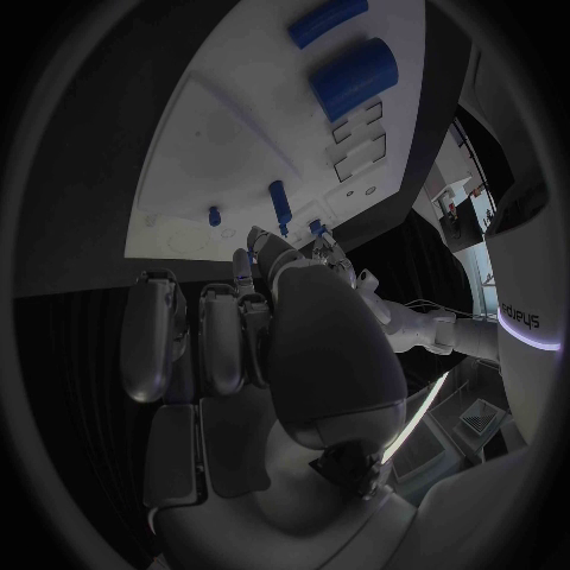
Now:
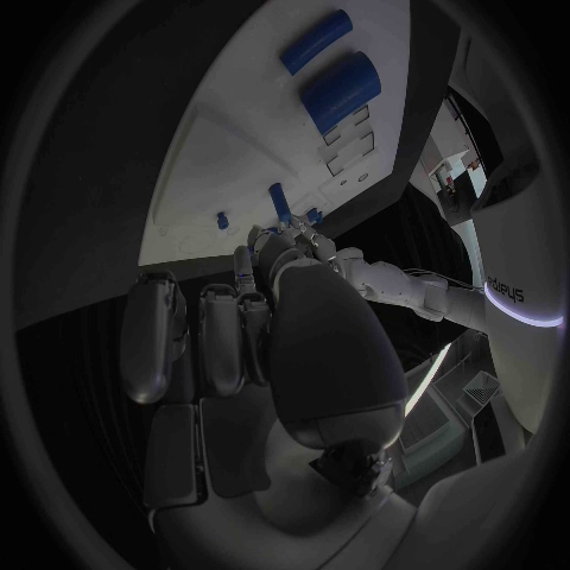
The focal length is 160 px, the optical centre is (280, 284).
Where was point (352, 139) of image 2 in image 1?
[363, 140]
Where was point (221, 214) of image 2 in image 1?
[213, 208]
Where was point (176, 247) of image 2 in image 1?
[165, 243]
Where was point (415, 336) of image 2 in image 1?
[412, 363]
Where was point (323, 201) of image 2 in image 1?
[327, 213]
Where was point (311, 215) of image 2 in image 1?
[314, 227]
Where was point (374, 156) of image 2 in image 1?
[383, 166]
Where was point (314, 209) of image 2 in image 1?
[317, 221]
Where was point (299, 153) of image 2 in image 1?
[305, 151]
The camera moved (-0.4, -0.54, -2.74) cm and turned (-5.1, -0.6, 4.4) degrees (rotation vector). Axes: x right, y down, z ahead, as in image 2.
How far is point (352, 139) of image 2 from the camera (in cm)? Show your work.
Same point in image 1: (363, 140)
Lens distortion: too large to triangulate
Depth ≈ 14.3 cm
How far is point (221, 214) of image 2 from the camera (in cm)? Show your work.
Same point in image 1: (213, 208)
Lens distortion: too large to triangulate
Depth ≈ 17.6 cm
